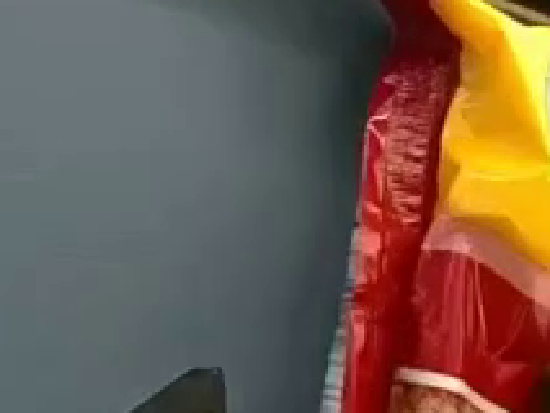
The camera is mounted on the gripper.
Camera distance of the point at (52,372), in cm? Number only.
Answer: 12.0
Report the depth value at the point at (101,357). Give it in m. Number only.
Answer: 0.123
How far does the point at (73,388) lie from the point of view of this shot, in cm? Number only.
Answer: 12.1
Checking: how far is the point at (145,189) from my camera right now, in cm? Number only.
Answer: 12.6
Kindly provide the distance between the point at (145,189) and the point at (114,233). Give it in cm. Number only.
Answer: 0.8
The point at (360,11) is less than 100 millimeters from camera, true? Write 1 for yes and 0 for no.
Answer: 0
